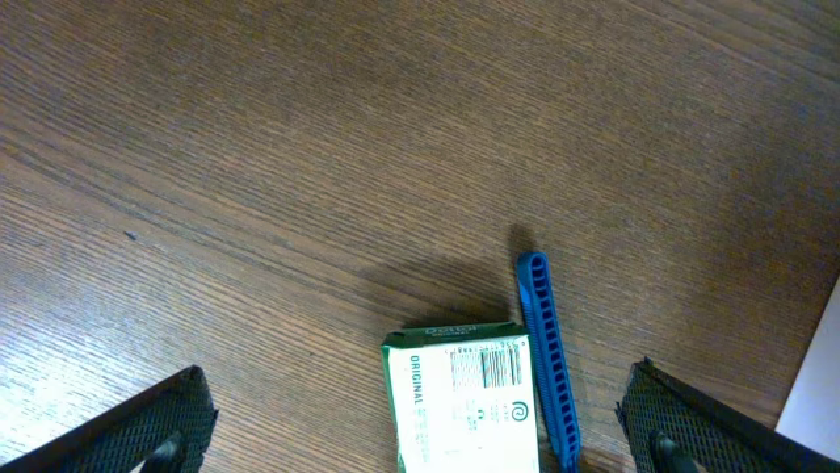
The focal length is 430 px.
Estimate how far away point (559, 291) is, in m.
0.183
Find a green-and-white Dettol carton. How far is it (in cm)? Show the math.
Position in the image: (460, 380)
Edges: (391, 406), (534, 396)
Size in the image = √((534 - 391)² + (406 - 396)²) = 143 px
Physical size ≈ 5.2 cm
Depth = focal length × physical size / size in the image = 430 × 5.2 / 143 = 15.6 cm
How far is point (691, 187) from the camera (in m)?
0.183
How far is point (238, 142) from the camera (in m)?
0.182
